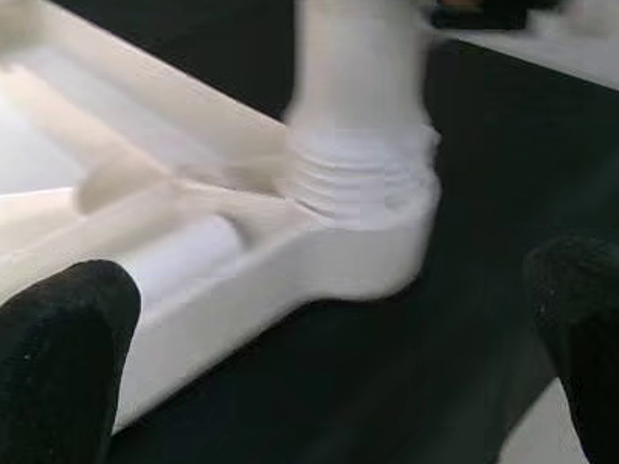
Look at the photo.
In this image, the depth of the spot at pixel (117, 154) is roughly ten inches.
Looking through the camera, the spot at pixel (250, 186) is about nine inches away.
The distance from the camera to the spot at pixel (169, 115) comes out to twelve inches.
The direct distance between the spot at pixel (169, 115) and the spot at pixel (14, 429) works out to ten inches.
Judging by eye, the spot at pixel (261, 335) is nine inches from the camera.
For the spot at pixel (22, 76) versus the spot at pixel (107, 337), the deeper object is the spot at pixel (22, 76).
